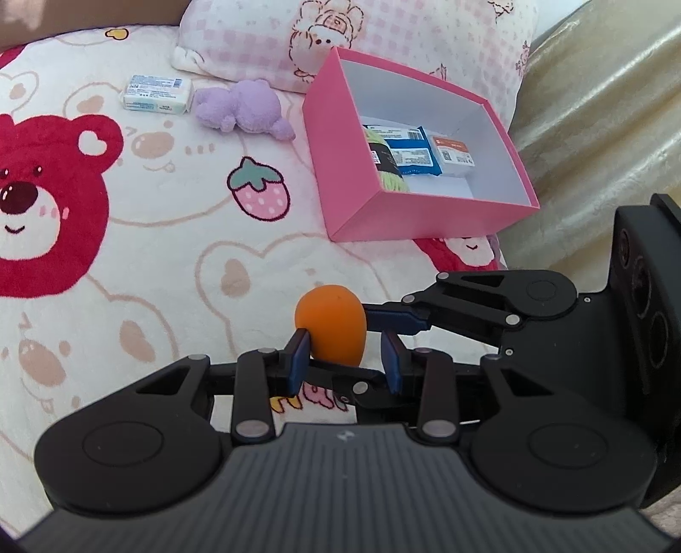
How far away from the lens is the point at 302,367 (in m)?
0.118

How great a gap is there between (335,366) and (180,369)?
0.210 ft

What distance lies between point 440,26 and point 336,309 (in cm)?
50.1

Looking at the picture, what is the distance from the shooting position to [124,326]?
217 mm

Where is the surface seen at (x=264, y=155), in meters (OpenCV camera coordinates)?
(-0.091, -0.125, 0.344)

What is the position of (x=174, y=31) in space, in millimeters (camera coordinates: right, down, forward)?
(-253, -349, 331)

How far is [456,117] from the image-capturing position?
475 mm

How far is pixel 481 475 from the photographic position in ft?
0.150

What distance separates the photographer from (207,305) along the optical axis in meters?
0.261

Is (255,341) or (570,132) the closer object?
(255,341)

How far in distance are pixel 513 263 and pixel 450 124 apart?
44.5 centimetres

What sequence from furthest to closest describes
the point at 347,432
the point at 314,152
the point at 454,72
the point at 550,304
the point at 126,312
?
the point at 454,72 → the point at 314,152 → the point at 126,312 → the point at 550,304 → the point at 347,432

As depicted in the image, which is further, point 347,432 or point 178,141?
point 178,141

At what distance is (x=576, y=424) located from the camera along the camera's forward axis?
0.051 m

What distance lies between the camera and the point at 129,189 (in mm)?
258

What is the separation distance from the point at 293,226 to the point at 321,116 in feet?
0.438

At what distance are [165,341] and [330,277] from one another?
0.174m

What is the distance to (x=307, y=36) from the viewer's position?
0.340 m

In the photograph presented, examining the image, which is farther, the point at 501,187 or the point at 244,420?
the point at 501,187

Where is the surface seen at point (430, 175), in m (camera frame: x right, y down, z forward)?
(0.132, -0.135, 0.460)

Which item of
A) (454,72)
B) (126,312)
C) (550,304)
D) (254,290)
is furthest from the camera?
(454,72)

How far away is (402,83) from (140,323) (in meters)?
0.424

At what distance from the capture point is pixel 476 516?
36 millimetres
